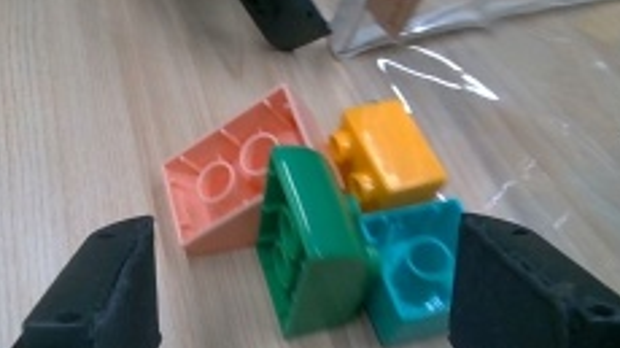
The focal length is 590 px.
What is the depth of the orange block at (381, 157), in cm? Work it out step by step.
Physical size: about 3.3 cm
Endpoints: (350, 108), (410, 204)
Size in pixels = sqrt((410 - 350)^2 + (204 - 108)^2) = 113 px
Depth = focal length * physical size / size in pixels = 590 * 3.3 / 113 = 17.2 cm
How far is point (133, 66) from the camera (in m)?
0.219
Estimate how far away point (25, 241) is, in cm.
17.7
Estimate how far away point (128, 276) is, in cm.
8.3
